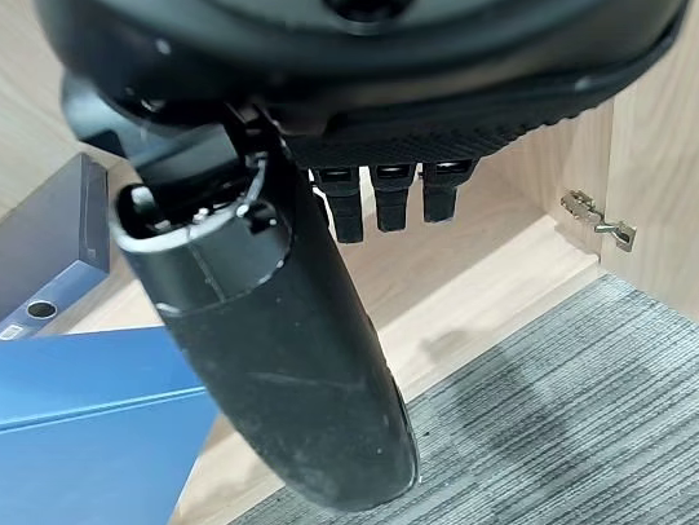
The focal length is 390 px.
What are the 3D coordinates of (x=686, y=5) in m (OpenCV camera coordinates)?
(0.046, -0.035, 0.052)

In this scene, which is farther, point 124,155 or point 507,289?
point 507,289

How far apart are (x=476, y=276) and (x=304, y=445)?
0.462m

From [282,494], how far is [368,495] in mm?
537

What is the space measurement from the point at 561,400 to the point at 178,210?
0.536 meters

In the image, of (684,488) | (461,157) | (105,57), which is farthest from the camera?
(684,488)

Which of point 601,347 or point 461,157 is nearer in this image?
point 461,157

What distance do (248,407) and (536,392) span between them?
19.91 inches

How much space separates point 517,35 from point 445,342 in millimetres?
494

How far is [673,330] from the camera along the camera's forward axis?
0.460 m

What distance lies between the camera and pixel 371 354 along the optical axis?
0.082 m

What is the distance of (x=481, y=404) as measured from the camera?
1.650 ft

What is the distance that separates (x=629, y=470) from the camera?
0.433 meters

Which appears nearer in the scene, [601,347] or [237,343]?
[237,343]

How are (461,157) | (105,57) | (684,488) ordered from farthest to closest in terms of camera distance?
(684,488), (461,157), (105,57)

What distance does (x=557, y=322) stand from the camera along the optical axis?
0.499 meters

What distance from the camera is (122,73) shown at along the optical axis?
0.146 feet

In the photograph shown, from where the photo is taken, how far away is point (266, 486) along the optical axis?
0.522 meters

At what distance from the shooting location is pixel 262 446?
81mm

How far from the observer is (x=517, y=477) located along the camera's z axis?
46.7 cm

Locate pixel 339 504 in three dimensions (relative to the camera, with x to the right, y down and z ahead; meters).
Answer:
(-0.003, 0.063, 0.102)

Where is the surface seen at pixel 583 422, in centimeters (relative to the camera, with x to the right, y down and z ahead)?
(27.9, 19.0, 46.4)

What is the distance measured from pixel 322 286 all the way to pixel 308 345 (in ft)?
0.036
